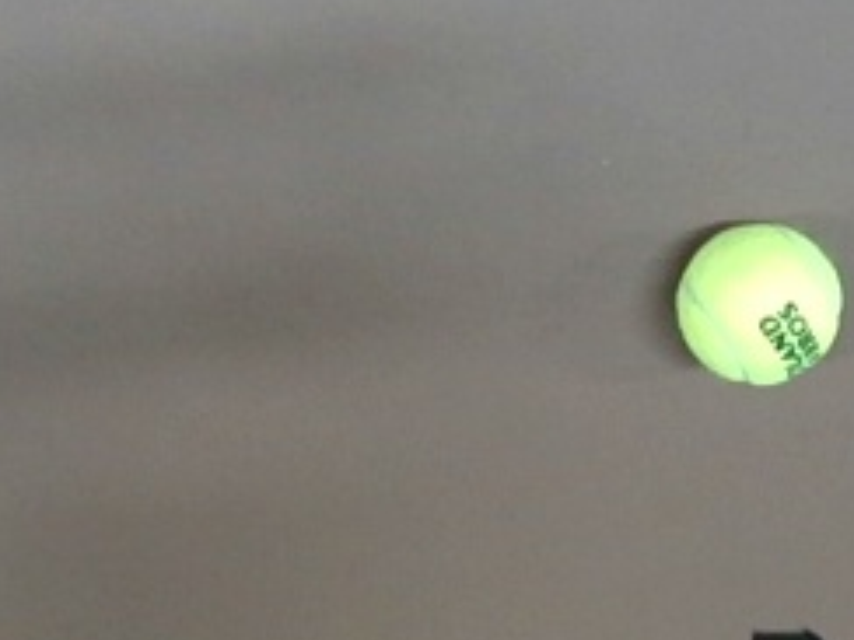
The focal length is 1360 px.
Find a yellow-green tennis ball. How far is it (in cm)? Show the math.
Pixel: (757, 299)
Edges: (677, 304), (841, 304)
Span in the image = 841 - 677 = 164 px
Physical span ~ 6.8 cm
Distance = focal length * physical span / span in the image = 1360 * 6.8 / 164 = 56.4 cm
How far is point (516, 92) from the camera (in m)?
0.594
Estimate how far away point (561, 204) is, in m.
0.605
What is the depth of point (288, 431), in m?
0.634
